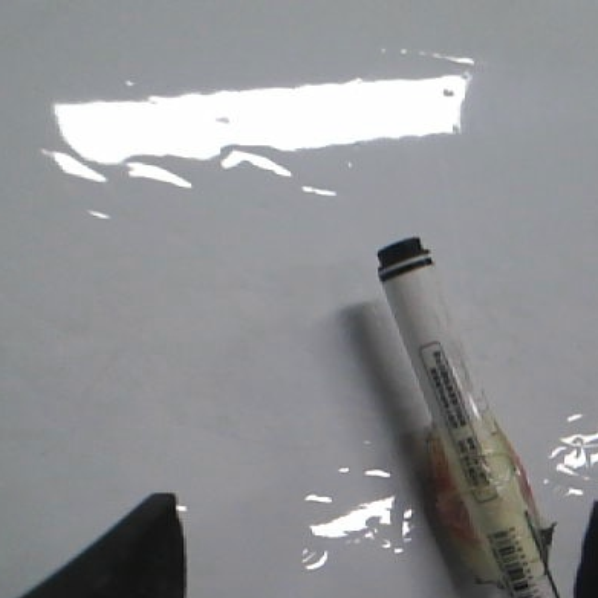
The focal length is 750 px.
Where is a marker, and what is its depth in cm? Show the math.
Pixel: (484, 470)
Opposite edges: (453, 495), (523, 474)
Size in pixels = √((523 − 453)² + (495 − 474)²) = 73 px
Real size ≈ 1.9 cm
Depth = focal length × real size / size in pixels = 750 × 1.9 / 73 = 19.5 cm
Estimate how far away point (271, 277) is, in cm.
20.6
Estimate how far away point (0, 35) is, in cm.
19.6
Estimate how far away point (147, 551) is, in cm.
9.3
